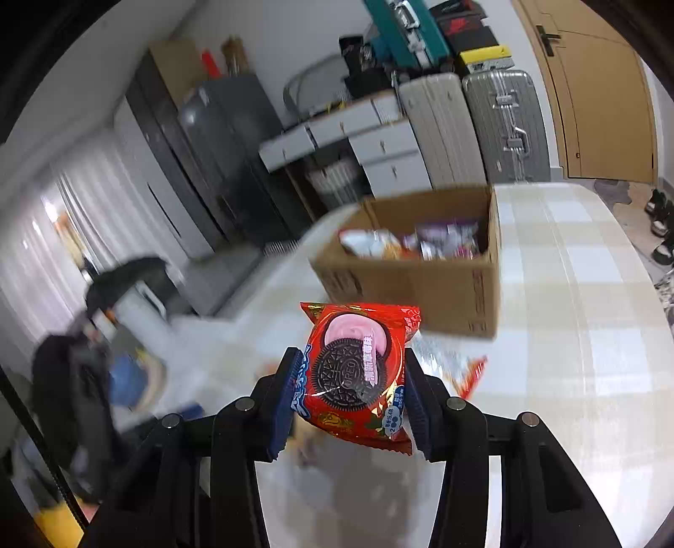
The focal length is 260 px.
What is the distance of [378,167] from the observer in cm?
155.1

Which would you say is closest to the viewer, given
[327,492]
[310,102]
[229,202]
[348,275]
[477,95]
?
[327,492]

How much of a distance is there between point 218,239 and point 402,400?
317.6cm

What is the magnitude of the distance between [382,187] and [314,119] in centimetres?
65.6

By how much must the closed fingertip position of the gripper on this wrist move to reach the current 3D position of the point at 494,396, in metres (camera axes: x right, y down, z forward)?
(0.141, 0.066, 0.081)

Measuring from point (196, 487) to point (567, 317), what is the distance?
0.351 metres

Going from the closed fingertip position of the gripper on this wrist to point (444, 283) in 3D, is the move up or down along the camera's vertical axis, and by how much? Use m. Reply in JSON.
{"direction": "up", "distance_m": 0.044}

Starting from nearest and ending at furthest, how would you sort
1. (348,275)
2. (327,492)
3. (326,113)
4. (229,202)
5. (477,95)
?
1. (327,492)
2. (348,275)
3. (477,95)
4. (326,113)
5. (229,202)

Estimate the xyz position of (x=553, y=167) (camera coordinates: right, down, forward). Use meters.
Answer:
(1.558, -0.950, 1.338)

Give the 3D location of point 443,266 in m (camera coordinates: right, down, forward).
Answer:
(0.085, -0.023, 0.222)

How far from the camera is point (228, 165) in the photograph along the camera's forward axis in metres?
1.858

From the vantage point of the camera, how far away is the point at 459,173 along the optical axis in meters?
1.373

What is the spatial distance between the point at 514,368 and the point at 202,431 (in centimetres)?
27.0

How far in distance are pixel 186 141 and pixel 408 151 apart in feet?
6.753

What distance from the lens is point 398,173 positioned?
5.032ft

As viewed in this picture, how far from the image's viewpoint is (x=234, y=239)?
2.626 metres

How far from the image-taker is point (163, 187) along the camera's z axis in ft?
8.207

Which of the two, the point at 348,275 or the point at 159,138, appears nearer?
the point at 348,275

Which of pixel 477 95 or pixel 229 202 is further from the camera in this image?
pixel 229 202

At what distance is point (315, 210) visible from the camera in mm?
2134

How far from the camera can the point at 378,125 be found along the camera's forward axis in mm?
1325

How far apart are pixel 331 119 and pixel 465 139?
81.3 centimetres

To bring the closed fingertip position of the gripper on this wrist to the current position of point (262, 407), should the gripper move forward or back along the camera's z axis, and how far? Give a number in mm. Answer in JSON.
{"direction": "back", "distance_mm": 54}

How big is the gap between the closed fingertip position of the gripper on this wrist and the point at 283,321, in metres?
0.373

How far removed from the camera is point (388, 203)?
0.399 m

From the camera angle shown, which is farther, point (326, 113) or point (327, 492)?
point (326, 113)

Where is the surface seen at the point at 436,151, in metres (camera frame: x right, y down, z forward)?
(0.525, -0.840, 1.328)
